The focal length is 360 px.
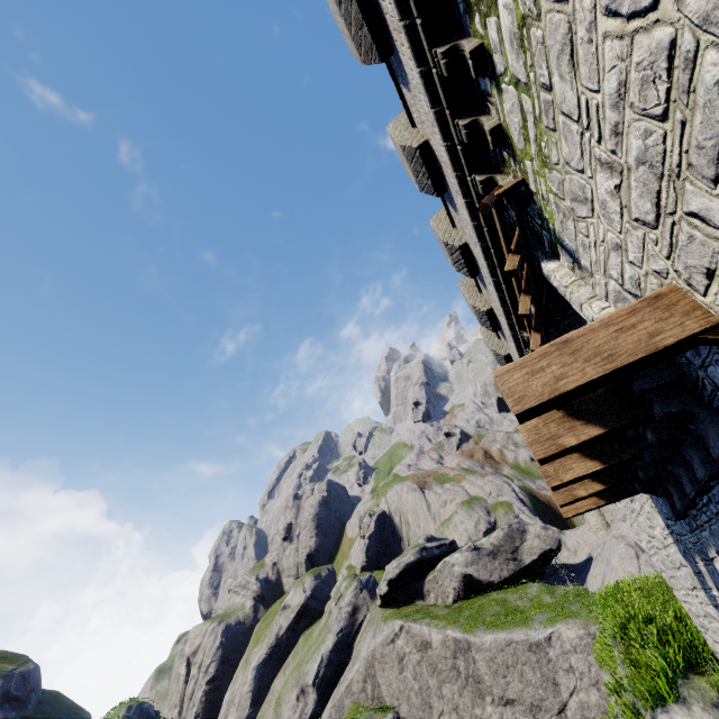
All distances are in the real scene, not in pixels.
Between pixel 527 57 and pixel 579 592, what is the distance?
35956mm

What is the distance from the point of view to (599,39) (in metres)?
2.66

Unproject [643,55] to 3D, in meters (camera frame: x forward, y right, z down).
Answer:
(2.38, 1.88, -2.01)

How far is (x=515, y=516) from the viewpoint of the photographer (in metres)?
50.3

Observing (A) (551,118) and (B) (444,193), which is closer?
(A) (551,118)

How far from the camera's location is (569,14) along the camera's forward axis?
2.80 meters

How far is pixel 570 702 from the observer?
21828 millimetres

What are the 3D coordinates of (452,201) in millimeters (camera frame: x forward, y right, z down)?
(8789, 2266, -3859)

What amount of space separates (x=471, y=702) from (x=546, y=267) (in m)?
33.2

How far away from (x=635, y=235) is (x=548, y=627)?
98.4 feet

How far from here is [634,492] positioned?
7133 mm

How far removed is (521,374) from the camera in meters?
3.59

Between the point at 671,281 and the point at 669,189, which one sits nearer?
the point at 669,189

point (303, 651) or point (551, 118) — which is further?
point (303, 651)

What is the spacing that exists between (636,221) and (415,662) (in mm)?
37425

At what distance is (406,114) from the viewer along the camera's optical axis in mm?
7957

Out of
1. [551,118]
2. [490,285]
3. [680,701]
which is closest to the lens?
[551,118]

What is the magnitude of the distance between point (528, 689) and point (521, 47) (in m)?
33.0

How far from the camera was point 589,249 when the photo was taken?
4.53m

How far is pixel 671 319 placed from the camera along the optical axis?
10.4ft

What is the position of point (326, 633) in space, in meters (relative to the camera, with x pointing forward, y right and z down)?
(43.47, -4.01, 33.08)

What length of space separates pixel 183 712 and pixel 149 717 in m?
30.5

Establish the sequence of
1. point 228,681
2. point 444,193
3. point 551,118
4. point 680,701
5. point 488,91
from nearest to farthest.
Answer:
point 551,118
point 488,91
point 444,193
point 680,701
point 228,681
